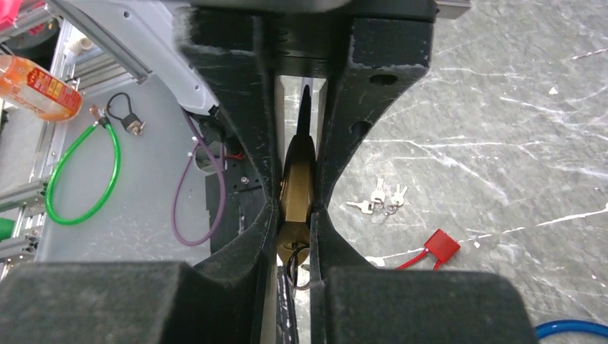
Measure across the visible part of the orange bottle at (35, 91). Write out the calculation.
Actual span ~ 9.1 cm
Opposite edges: (27, 108), (46, 71)
Span in pixels = sqrt((46 - 27)**2 + (108 - 71)**2) = 42 px
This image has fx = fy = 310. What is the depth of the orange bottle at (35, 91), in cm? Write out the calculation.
Depth = focal length * actual span / span in pixels = 310 * 9.1 / 42 = 67.2 cm
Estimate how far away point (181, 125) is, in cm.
62.7
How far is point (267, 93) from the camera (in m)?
0.099
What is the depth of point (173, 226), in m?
0.533
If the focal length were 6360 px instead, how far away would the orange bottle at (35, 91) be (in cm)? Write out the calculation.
Depth = focal length * actual span / span in pixels = 6360 * 9.1 / 42 = 1378.0 cm
